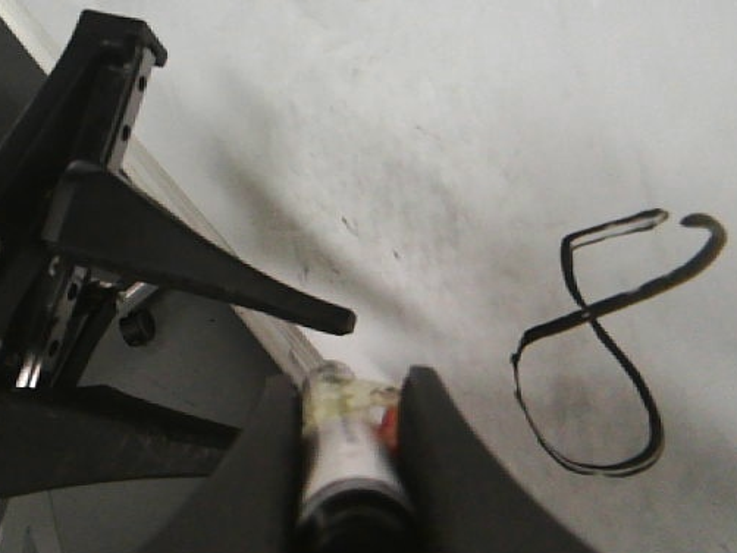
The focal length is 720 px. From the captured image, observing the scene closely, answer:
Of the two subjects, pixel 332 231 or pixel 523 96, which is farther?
pixel 332 231

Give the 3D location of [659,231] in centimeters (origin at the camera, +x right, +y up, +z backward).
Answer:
(7.0, 1.1, -17.6)

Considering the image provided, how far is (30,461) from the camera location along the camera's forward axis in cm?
17.3

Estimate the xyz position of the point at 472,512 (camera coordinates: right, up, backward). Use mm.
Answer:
(10, -24, -75)

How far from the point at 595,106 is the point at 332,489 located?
0.133 meters

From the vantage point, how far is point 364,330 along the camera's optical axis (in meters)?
0.266

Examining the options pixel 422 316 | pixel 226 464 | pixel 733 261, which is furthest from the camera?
pixel 422 316

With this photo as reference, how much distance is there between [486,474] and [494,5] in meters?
0.149

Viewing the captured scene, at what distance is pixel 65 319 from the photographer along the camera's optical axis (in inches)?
7.61

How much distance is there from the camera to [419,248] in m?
0.236

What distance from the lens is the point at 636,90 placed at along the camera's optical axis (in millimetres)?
172

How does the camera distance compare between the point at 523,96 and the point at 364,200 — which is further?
the point at 364,200

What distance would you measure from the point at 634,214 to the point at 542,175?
0.091 ft

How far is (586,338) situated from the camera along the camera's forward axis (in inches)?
7.76

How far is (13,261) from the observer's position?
0.171 m

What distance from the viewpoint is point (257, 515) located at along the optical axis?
75 millimetres

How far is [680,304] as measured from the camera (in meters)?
0.177

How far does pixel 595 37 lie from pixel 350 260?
0.120 meters

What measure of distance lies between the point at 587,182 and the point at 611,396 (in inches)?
2.24

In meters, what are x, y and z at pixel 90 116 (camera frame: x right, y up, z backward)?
(-0.073, 0.042, -0.184)

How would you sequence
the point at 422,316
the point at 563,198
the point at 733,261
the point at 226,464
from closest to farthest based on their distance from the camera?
the point at 226,464
the point at 733,261
the point at 563,198
the point at 422,316

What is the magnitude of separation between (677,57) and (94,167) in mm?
141

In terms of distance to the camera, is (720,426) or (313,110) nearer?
(720,426)
